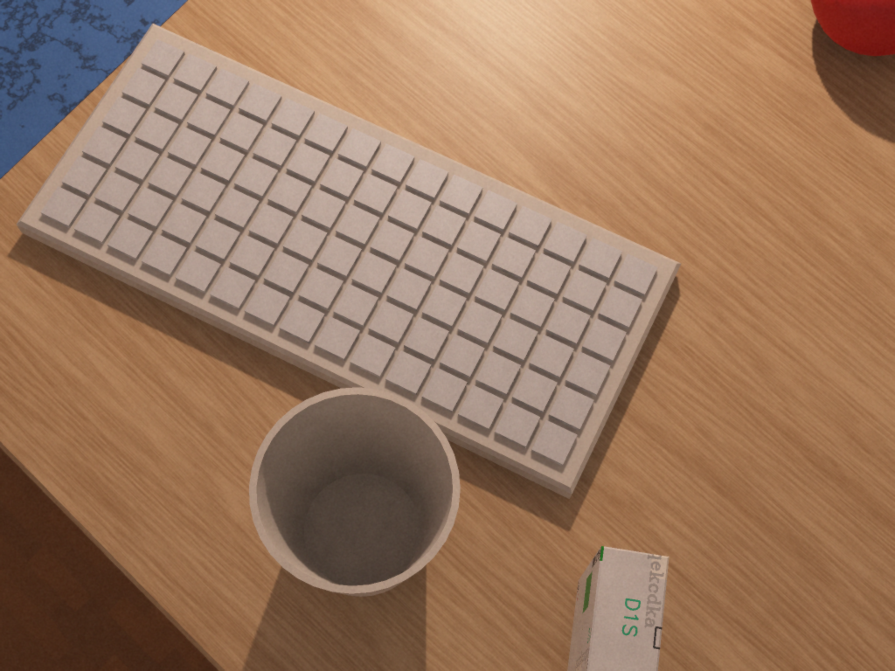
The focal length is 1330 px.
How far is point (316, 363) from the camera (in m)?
0.629
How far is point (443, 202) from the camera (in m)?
0.658
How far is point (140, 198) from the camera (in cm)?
65.4
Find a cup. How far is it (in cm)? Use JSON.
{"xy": [354, 490], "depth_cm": 61.9}
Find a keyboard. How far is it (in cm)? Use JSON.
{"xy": [356, 254], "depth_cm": 64.6}
